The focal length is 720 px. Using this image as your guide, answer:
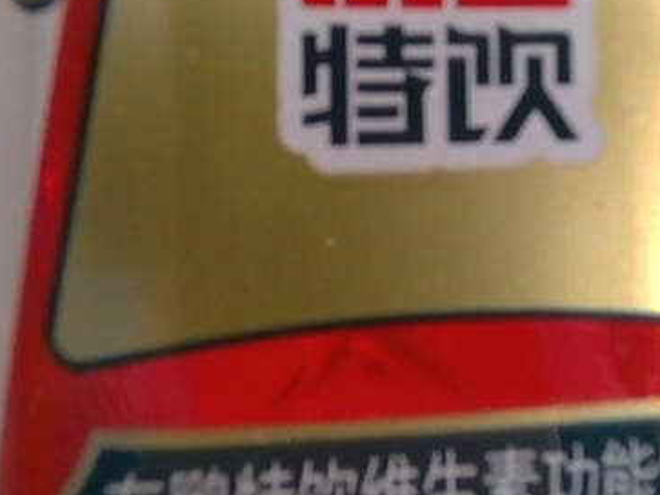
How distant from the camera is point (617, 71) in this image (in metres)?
0.054

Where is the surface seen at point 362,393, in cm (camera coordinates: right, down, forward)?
(0.3, 1.1, 5.5)

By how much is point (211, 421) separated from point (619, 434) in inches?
1.22

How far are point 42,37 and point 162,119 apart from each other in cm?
1.1

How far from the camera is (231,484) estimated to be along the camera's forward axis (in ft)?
0.181

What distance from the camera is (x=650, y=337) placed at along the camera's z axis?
0.054 meters

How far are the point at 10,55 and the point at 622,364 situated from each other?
5.3 centimetres

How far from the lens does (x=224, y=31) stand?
55 mm

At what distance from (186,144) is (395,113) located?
0.053ft

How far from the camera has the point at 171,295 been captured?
0.056m

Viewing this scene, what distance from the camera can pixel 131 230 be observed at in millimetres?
56

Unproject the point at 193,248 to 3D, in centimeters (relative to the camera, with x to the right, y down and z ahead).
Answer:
(-1.0, 0.0, 5.5)

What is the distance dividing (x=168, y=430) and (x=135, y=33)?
0.030m

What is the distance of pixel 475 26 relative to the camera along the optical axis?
0.054 meters

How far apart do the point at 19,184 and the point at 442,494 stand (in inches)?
1.58

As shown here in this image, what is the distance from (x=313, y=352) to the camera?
5.5 centimetres

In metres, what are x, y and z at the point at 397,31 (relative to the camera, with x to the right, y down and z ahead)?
(0.005, -0.017, 0.055)

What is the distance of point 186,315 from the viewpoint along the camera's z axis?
0.056 metres
